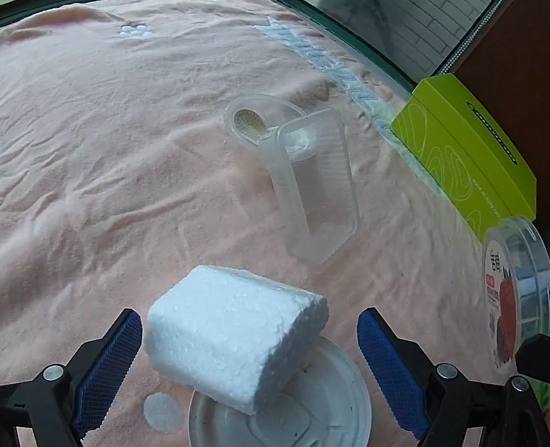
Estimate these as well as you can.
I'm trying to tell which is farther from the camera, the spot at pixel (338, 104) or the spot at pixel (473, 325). The spot at pixel (338, 104).
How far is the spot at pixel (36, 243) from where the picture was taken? Approx. 12.0 cm.
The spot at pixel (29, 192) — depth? Approx. 13.2 cm.
